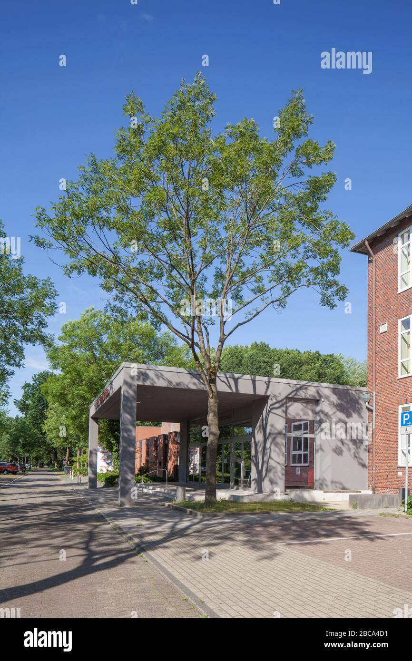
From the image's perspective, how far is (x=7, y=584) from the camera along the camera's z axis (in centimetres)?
711

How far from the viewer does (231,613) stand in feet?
18.5

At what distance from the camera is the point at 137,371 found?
63.5 ft

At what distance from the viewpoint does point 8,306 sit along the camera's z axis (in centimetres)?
2423

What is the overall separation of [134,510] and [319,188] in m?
12.5

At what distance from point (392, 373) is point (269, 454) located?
602 centimetres

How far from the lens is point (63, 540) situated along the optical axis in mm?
10961

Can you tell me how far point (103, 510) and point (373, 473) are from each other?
1139 centimetres

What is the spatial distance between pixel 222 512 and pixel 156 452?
27.6 meters

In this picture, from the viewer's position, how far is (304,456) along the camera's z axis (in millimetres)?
26938

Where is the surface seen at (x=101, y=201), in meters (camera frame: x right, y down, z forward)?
(-3.33, -4.09, 16.69)

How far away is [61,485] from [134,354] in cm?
1129

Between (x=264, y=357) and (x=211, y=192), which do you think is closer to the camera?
(x=211, y=192)

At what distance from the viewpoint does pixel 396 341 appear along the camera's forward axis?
21.3 meters

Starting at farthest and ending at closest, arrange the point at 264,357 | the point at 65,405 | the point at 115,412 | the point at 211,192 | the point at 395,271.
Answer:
the point at 264,357, the point at 65,405, the point at 115,412, the point at 395,271, the point at 211,192

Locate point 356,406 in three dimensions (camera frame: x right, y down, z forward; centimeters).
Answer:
(671, 339, 2348)

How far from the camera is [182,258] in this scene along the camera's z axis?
18.1 m

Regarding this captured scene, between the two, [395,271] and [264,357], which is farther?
[264,357]

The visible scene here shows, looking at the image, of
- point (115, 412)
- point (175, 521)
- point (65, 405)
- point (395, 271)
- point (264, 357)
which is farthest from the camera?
point (264, 357)

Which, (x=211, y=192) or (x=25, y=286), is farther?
(x=25, y=286)

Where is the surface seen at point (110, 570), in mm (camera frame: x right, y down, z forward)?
(-1463, 3671, 8023)

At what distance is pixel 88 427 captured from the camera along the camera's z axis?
4284 centimetres
